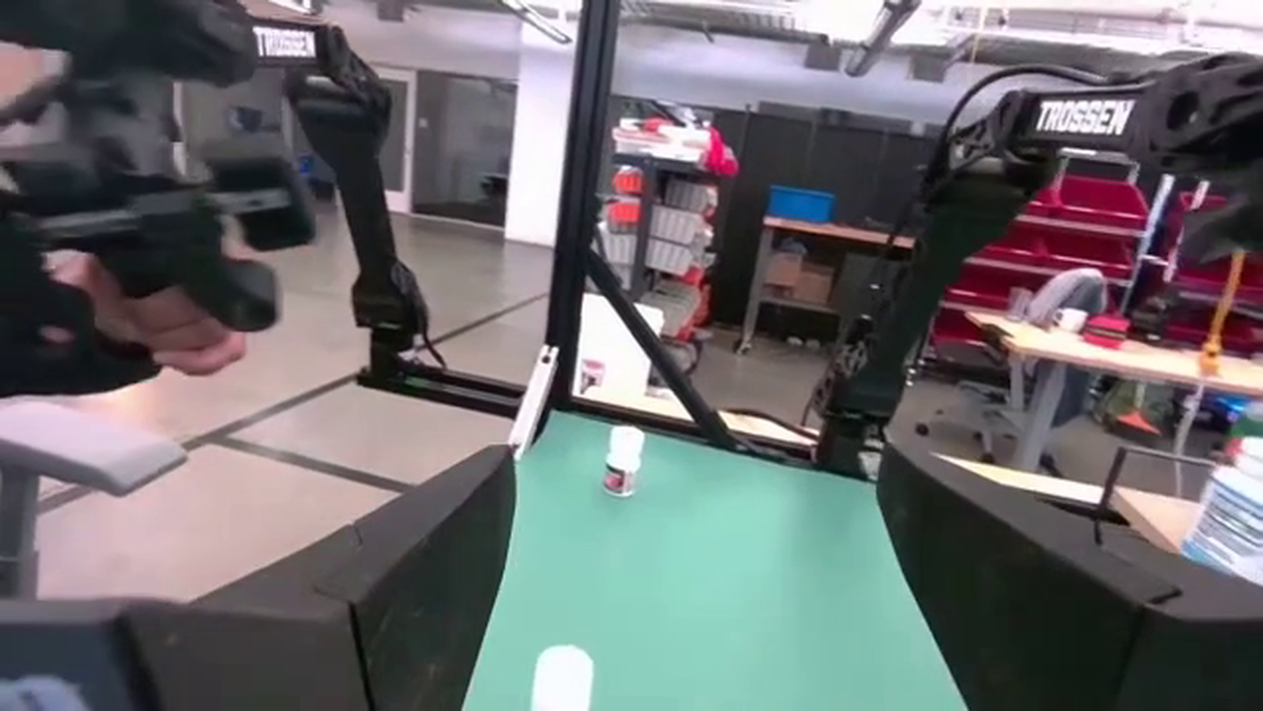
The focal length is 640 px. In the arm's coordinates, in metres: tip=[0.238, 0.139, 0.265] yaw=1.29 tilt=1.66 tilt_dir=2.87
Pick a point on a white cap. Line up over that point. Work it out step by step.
White cap: pixel (563, 664)
Where the gripper would land: below the image
Error right in the image: about -0.025 m
Error up in the image: about 0.197 m
Image right, in the arm's axes = (cos(yaw), sin(yaw)) = (cos(1.29), sin(1.29)) = (0.277, 0.961)
Image up, in the arm's axes = (-sin(yaw), cos(yaw)) = (-0.961, 0.277)
Move = error right * image right + error up * image up = -0.025 * (0.277, 0.961) + 0.197 * (-0.961, 0.277) = (-0.196, 0.031) m
Goal = tip + move = (0.238, 0.139) + (-0.196, 0.031) = (0.042, 0.170) m
Length of the move = sqrt((-0.196)^2 + 0.031^2) = 0.198 m
Already lined up (within 0.02 m)? 0.198 >= 0.02, so no
